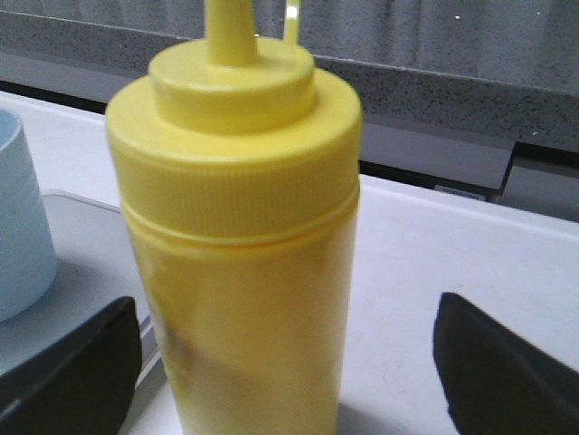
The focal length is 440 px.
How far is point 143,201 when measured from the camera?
9.5 cm

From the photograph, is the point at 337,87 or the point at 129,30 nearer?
the point at 337,87

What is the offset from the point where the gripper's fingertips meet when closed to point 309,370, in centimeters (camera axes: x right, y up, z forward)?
(0.4, -1.5, 1.3)

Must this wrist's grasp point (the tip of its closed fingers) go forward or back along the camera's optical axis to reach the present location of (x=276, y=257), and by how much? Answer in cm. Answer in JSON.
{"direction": "back", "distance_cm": 1.7}

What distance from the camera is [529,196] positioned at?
1.145ft

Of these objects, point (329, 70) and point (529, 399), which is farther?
point (329, 70)

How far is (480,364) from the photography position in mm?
92

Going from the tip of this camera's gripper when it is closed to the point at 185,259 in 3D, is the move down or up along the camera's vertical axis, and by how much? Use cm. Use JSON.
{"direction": "up", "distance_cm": 2.0}

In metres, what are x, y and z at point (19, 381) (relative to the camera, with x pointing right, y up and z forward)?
(-0.046, -0.030, 0.077)

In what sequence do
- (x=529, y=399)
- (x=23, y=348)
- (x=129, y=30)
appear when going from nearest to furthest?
(x=529, y=399)
(x=23, y=348)
(x=129, y=30)

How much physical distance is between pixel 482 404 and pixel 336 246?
4.6 cm

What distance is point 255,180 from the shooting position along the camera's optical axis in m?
0.088

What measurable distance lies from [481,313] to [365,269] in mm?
197

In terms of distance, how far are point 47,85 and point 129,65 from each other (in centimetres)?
14.2

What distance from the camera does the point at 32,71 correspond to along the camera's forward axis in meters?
0.506

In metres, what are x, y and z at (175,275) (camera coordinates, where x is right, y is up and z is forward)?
(-0.025, -0.015, 0.101)

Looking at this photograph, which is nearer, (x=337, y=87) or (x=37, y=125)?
(x=337, y=87)

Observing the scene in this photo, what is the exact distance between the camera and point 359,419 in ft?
0.699

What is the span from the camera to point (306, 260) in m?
0.104

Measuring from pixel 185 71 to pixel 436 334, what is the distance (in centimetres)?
8.9

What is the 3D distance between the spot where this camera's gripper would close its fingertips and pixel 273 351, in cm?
0.9

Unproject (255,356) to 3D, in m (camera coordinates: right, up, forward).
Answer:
(-0.008, -0.039, 0.117)

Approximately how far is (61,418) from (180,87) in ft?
0.210

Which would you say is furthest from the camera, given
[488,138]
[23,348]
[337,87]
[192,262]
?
[488,138]

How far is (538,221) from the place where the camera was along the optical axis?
0.334 metres

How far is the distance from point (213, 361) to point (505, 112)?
0.893ft

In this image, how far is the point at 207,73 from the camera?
0.307ft
